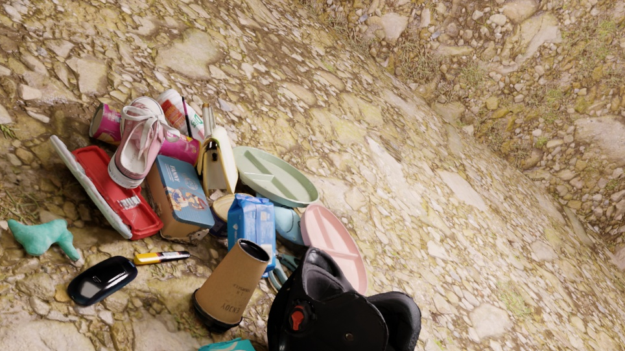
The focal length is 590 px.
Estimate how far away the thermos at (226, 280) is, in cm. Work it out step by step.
Edge pixels: (264, 250), (203, 323)
True size across the line of sight ~ 15.3 cm
Size in pixels = sqrt((264 - 203)**2 + (323 - 250)**2) = 95 px
Distance = focal length * true size / size in pixels = 590 * 15.3 / 95 = 95.0 cm
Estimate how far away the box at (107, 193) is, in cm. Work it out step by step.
Edge pixels: (54, 135), (133, 239)
True size across the line of sight ~ 21.9 cm
Size in pixels = sqrt((133 - 54)**2 + (239 - 135)**2) = 131 px
Distance = focal length * true size / size in pixels = 590 * 21.9 / 131 = 98.6 cm
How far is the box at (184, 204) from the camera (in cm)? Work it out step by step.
Edge pixels: (168, 156), (192, 243)
True size across the line of sight ~ 16.7 cm
Size in pixels = sqrt((192 - 168)**2 + (243 - 156)**2) = 90 px
Distance = focal length * true size / size in pixels = 590 * 16.7 / 90 = 109.5 cm
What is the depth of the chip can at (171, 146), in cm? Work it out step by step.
Edge pixels: (92, 118), (198, 156)
True size across the line of sight ~ 22.0 cm
Size in pixels = sqrt((198 - 92)**2 + (156 - 118)**2) = 113 px
Distance = focal length * true size / size in pixels = 590 * 22.0 / 113 = 114.9 cm
